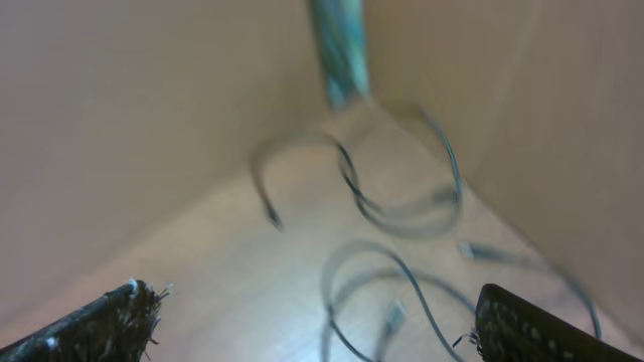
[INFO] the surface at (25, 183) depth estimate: 34.4 cm.
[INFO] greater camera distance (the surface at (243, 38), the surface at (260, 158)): The surface at (260, 158).
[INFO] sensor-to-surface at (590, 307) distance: 34.2 cm.
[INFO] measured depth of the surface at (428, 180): 44.6 cm.
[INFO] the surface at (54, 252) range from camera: 42.7 cm.
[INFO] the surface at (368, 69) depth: 48.2 cm.
